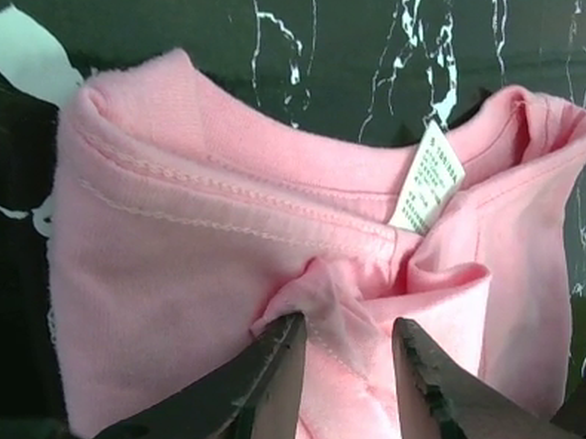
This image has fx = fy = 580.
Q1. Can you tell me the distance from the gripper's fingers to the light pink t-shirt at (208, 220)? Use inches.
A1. roughly 2 inches

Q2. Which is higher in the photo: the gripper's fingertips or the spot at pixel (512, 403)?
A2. the gripper's fingertips

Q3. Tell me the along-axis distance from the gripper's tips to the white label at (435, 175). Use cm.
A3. roughly 6 centimeters

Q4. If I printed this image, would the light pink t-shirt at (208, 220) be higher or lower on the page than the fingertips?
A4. higher

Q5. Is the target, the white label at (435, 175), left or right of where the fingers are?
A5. right

